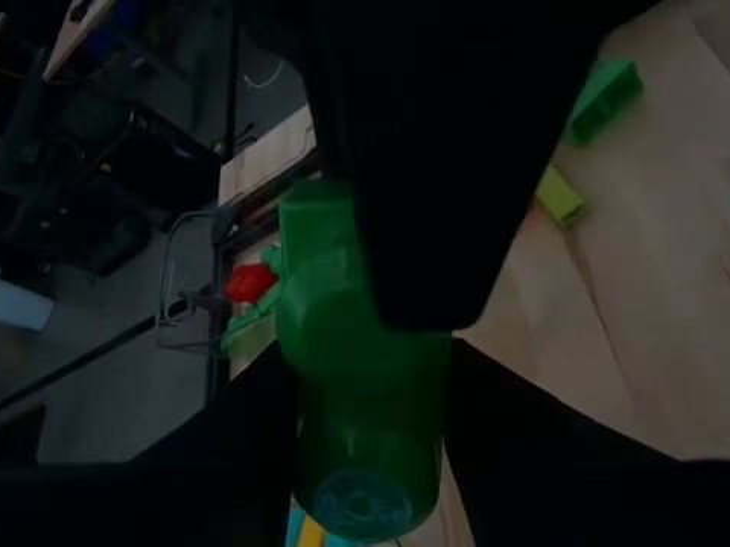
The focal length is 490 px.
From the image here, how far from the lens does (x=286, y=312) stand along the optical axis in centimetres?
8.5

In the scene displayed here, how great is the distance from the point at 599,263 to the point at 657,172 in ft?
0.25

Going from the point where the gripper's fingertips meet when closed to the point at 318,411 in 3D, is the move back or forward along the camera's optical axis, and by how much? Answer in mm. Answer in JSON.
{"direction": "back", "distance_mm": 25}

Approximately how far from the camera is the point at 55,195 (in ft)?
8.45

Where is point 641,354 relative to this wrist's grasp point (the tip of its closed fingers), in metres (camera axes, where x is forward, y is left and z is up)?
(0.218, -0.175, -0.033)

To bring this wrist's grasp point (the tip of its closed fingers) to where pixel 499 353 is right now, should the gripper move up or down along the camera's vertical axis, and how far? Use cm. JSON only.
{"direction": "down", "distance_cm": 4.1}

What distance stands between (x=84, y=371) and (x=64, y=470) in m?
3.15

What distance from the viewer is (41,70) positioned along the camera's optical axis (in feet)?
8.63

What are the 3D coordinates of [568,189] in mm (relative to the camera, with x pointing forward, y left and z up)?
(386, -154, 64)

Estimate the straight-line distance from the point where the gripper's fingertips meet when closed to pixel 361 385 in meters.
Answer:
0.03

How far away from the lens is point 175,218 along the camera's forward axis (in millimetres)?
2552

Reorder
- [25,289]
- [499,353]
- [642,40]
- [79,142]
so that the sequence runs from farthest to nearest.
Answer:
[25,289] > [79,142] > [642,40] > [499,353]

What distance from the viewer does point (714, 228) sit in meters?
0.33

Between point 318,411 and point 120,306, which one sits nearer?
point 318,411

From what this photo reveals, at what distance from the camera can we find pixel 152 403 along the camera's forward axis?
85.07 inches

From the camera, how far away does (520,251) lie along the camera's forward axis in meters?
0.41

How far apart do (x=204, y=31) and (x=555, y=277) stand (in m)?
3.70

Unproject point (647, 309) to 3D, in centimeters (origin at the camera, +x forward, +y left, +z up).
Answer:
(33.7, -18.6, -2.4)

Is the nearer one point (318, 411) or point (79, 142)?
point (318, 411)

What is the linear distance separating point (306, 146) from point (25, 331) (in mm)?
3772

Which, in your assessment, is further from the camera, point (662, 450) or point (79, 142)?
point (79, 142)

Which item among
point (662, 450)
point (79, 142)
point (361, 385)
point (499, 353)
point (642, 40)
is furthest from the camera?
point (79, 142)

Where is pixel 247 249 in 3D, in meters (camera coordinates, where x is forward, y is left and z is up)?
(0.631, 0.154, 0.030)

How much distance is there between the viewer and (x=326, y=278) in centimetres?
8.4

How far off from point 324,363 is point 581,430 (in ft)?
0.13

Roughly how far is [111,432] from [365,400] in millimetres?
2630

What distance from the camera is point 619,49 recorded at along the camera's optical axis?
425 millimetres
